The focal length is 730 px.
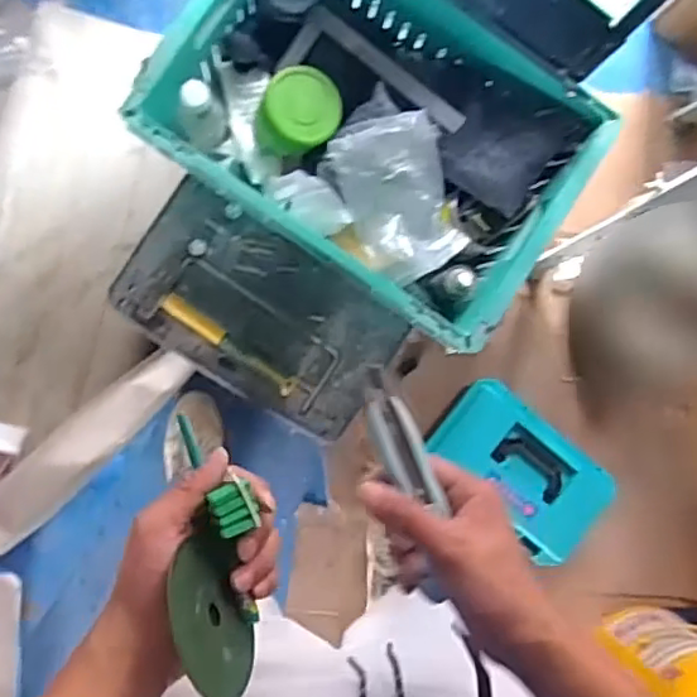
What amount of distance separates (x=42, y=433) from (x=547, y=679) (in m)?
1.090

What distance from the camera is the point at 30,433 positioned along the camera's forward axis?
1281 millimetres

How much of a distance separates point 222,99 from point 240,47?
0.080 meters

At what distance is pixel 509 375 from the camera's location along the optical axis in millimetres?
1390

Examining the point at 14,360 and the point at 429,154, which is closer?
the point at 429,154

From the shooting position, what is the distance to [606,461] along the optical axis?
1.512 m

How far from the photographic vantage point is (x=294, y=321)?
46.76 inches

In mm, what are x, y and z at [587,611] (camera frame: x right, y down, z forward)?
(503, 553, 1534)

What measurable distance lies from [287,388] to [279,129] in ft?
1.333

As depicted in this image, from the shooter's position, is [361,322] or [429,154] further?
[361,322]

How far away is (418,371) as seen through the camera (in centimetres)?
135.1

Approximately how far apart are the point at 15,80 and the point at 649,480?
135.6cm

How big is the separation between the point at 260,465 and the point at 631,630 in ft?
2.380

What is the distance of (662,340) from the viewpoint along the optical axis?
54.32 inches

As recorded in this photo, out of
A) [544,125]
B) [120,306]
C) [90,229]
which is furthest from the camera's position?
[90,229]

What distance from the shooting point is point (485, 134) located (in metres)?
1.046

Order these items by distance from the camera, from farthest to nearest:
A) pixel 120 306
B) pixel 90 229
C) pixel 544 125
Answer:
pixel 90 229 → pixel 120 306 → pixel 544 125

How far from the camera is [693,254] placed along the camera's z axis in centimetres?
128.8

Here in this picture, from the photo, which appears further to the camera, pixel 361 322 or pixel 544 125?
pixel 361 322

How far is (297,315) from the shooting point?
1.187 m

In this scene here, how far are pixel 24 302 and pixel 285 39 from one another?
636 mm

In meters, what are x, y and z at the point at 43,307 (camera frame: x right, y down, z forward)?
(-0.537, -0.072, 1.286)

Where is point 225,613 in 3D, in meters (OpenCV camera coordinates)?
(-0.081, 0.173, 0.479)
